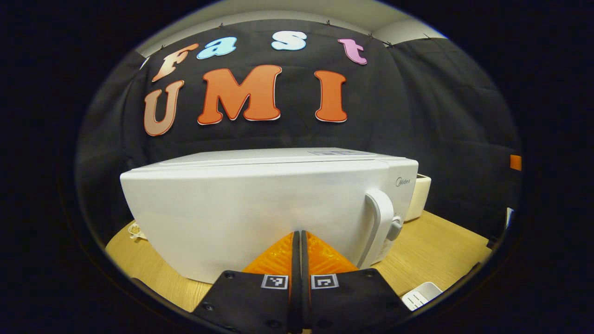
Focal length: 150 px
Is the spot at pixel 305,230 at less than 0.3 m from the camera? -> Yes.
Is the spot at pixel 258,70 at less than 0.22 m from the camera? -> No.
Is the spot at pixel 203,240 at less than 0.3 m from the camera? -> Yes.
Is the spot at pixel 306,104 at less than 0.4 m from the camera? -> No.
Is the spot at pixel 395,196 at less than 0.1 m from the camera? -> No.
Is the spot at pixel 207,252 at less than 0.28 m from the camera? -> Yes.
